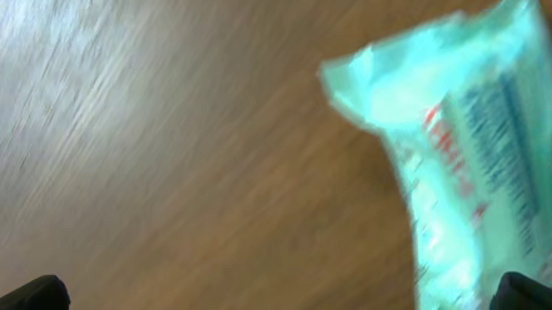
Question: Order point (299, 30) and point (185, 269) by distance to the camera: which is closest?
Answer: Point (299, 30).

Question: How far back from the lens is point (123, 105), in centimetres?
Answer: 21.8 cm.

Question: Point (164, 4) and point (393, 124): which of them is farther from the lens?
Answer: Point (164, 4).

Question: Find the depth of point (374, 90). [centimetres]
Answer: 13.1 cm.

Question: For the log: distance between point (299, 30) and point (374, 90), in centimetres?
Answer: 5.7 cm.

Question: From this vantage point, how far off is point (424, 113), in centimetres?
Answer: 12.3 cm.

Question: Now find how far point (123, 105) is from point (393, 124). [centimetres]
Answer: 15.0 cm.

